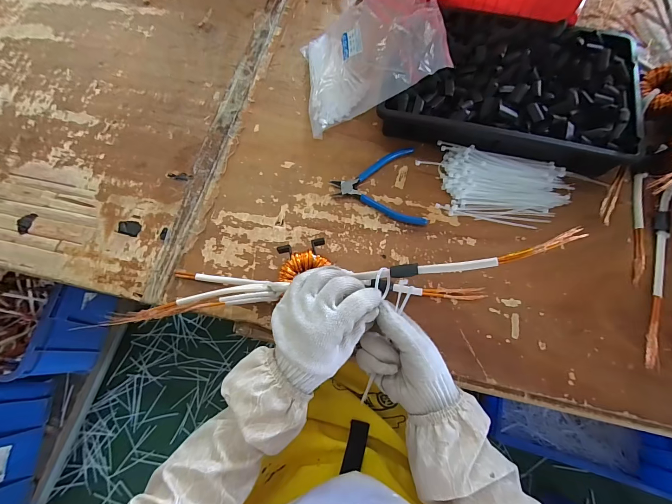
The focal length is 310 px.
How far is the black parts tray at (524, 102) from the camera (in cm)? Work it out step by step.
Edges: (378, 107), (639, 158)
Physical size across the view ≈ 41.8 cm
Size in pixels = √((639 − 378)² + (158 − 107)²) = 266 px
Distance from the camera = focal length × physical size / size in pixels = 310 × 41.8 / 266 = 48.7 cm
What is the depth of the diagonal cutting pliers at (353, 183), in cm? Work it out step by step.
Edges: (329, 181), (428, 223)
Physical size across the view ≈ 16.1 cm
Size in pixels = √((428 − 329)² + (223 − 181)²) = 108 px
Distance from the camera = focal length × physical size / size in pixels = 310 × 16.1 / 108 = 46.2 cm
